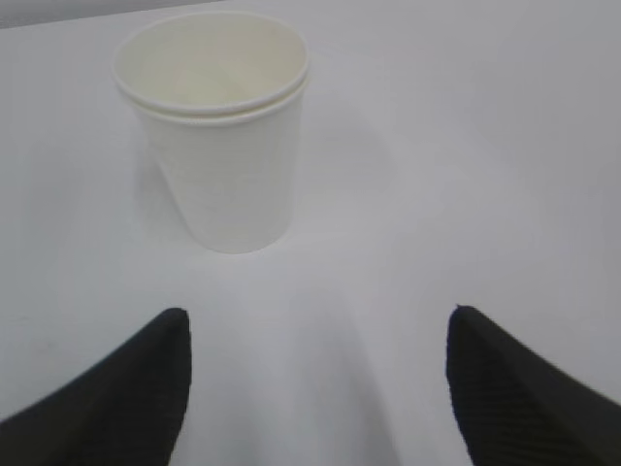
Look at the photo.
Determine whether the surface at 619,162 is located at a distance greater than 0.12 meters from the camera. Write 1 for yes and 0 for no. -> 1
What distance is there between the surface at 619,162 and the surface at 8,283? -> ~0.316 meters.
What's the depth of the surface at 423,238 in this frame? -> ~0.231 meters.
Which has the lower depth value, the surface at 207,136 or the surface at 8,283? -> The surface at 207,136.
